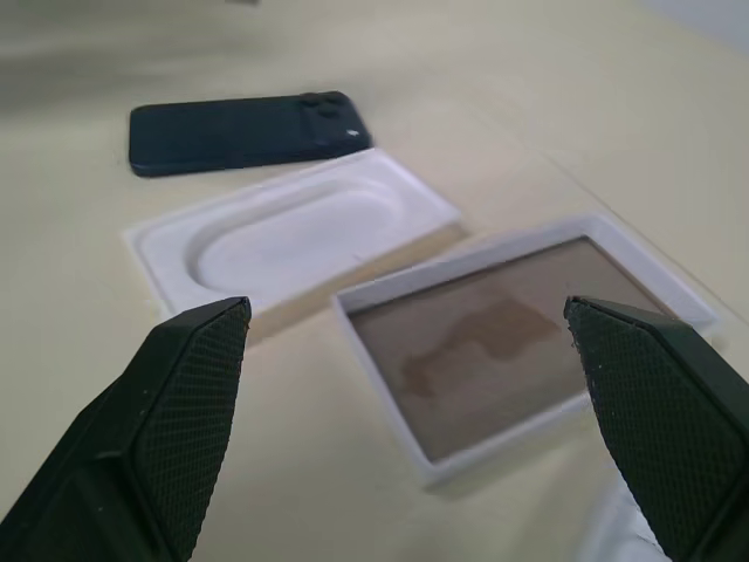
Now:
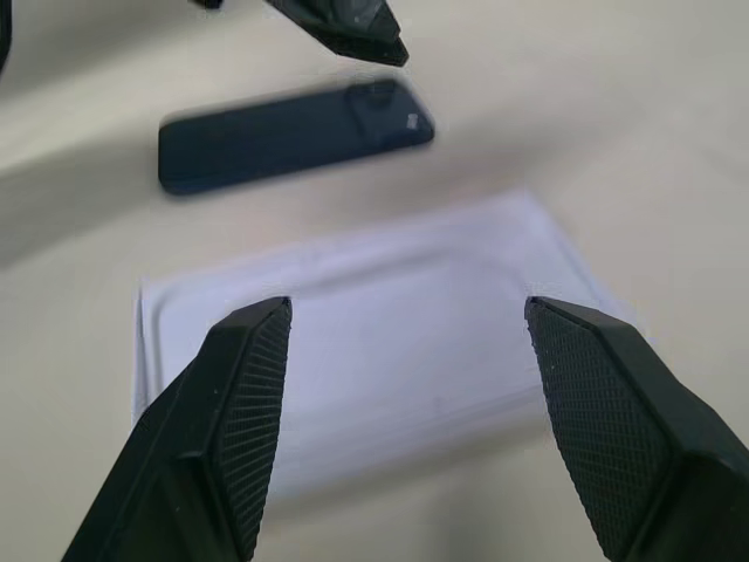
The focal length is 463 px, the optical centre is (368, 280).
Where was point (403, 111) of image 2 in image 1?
[346, 121]
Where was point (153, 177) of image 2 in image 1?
[124, 161]
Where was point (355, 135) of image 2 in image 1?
[304, 136]
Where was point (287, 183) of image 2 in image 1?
[243, 171]
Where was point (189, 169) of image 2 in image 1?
[157, 151]
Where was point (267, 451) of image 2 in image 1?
on the gripper
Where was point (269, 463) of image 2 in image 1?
on the gripper
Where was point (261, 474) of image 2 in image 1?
on the gripper
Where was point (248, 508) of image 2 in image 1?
on the gripper
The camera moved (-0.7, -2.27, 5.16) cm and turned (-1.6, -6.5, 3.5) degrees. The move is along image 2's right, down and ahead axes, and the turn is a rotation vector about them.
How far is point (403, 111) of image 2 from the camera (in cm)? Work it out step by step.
In image 1: (346, 121)
Lens distortion: small
With the camera's turn undone = (346, 121) rotated by (1.6, 6.5, -3.5) degrees = (388, 106)
Disparity in x = 388 − 403 = -15 px
Pixels from centre = 388 − 368 = 20 px
Depth = (focal length × move right − pixels from centre × move ahead) ÷ disparity = (463 × (-0.7) − 20 × 5.16) ÷ (-15) = (-324.1 − 103.2) ÷ (-15) = -427.3 ÷ (-15) = 28.5 cm
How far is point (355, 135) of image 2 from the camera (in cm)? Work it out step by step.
In image 1: (304, 136)
Lens distortion: small
With the camera's turn undone = (304, 136) rotated by (1.6, 6.5, -3.5) degrees = (348, 126)
Disparity in y = 126 − 135 = -9 px, too small to triangulate
Depth by eye ≈ 27.4 cm
